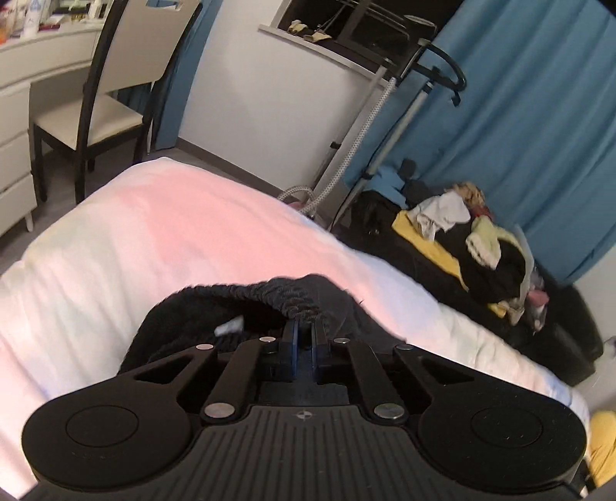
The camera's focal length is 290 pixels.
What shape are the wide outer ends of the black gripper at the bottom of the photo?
They are rounded, like discs.
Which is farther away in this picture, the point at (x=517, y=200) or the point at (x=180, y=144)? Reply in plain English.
Out of the point at (x=517, y=200) and the point at (x=180, y=144), the one further from the camera is the point at (x=180, y=144).
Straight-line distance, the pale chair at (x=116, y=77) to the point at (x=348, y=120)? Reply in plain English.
The vector from the pale chair at (x=116, y=77) to the point at (x=348, y=120) has a length of 1.03 m.
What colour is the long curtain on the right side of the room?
Blue
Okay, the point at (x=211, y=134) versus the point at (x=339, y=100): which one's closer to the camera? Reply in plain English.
Between the point at (x=339, y=100) and the point at (x=211, y=134), the nearer to the camera turns out to be the point at (x=339, y=100).
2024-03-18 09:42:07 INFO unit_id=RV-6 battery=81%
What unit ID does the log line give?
The unit ID is RV-6.
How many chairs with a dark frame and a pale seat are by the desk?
There is one chair of that kind by the desk.
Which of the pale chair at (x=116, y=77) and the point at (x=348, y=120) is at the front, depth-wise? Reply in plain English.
Depth-wise, of the pale chair at (x=116, y=77) and the point at (x=348, y=120), the nearer is the pale chair at (x=116, y=77).
